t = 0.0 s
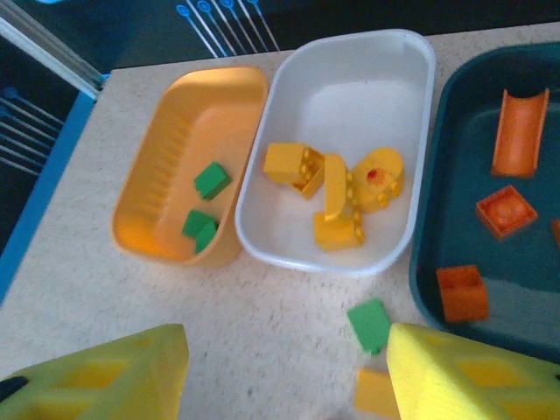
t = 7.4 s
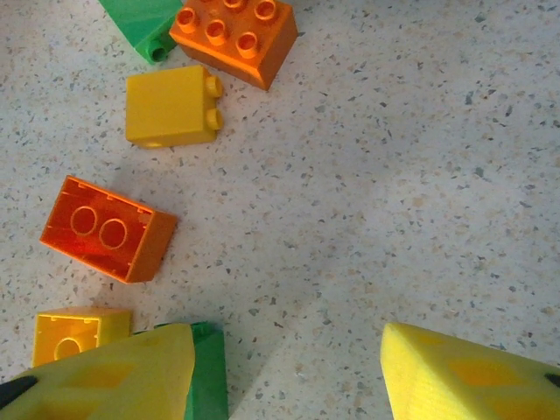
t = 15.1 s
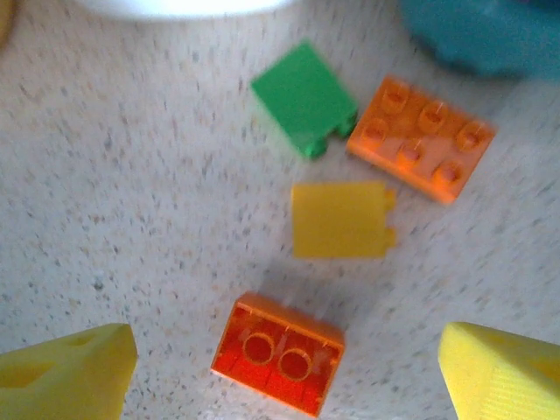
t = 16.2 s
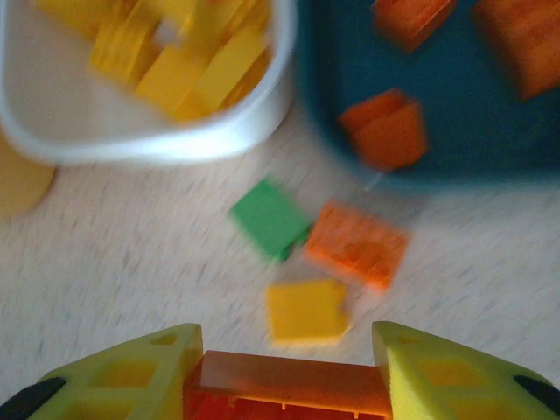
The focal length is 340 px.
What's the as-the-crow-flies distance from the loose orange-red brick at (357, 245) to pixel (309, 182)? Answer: 5.1 cm.
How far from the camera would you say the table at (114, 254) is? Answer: 22.7 cm.
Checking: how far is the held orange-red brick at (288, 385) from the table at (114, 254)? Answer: 18.7 cm.
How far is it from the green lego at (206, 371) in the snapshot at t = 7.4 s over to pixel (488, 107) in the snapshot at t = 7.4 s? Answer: 15.6 cm.
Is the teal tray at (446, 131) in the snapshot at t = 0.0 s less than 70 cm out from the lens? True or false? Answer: True.
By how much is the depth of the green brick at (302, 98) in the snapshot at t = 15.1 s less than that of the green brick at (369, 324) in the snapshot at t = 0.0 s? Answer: 15.2 cm.
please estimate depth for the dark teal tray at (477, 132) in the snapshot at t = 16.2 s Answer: 18.8 cm.
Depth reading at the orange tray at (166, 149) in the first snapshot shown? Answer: 45.5 cm.
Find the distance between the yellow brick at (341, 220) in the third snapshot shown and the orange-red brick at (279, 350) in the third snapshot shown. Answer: 6.0 cm.
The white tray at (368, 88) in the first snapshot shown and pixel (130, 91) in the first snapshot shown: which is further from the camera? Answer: Pixel (130, 91) in the first snapshot shown.
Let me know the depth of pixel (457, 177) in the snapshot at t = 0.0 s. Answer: 31.9 cm.
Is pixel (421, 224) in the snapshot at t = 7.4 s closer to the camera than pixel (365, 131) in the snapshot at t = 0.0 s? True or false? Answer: True.
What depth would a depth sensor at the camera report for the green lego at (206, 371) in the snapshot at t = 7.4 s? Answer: 13.1 cm.
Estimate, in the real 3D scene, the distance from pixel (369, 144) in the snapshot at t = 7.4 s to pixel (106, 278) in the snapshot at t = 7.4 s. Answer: 13.8 cm.
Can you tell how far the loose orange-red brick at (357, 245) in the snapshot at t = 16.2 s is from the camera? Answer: 17.6 cm.
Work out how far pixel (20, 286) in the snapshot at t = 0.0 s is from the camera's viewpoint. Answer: 53.4 cm.
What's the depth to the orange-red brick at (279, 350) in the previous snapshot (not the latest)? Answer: 14.1 cm.
